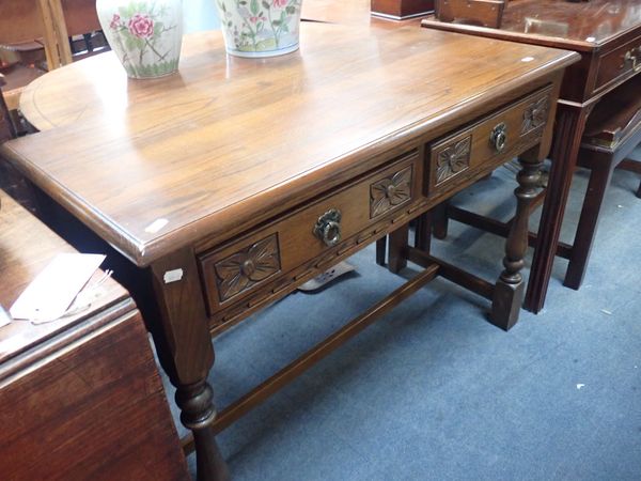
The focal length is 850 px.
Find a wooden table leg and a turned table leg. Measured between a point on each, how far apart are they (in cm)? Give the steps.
Wooden table leg: at (556, 200), depth ≈ 218.5 cm
Turned table leg: at (516, 249), depth ≈ 220.1 cm
Difference across the image ≈ 16.0 cm
Depth difference = 220.1 − 218.5 = 1.6 cm
Straight-line distance = √(difference across the image² + depth difference²) = √(16.0² + 1.6²) = 16.1 cm
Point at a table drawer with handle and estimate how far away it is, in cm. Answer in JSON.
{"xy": [308, 234], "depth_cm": 143.1}
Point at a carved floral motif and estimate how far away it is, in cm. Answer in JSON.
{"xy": [247, 267], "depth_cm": 136.2}
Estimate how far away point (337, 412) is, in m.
2.094
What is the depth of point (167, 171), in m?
1.349
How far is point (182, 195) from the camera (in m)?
1.282
